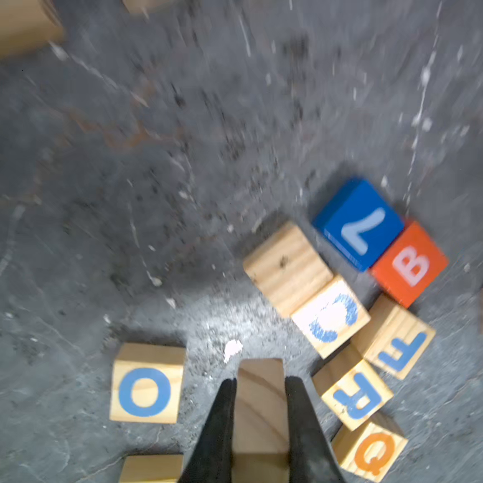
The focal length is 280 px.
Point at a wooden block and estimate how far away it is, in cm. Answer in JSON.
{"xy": [147, 366], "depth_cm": 12.4}
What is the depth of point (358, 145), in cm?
13.3
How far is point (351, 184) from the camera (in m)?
0.128
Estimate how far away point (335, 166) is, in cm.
13.3
